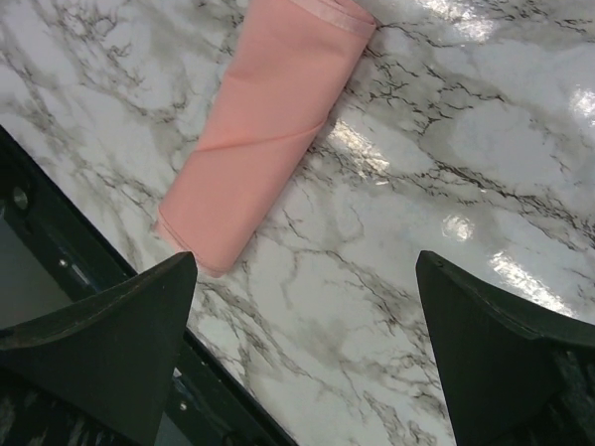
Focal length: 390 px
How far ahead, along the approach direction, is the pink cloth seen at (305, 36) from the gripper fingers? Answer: Around 15.2 centimeters forward.
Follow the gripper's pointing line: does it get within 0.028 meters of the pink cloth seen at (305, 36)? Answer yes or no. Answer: yes
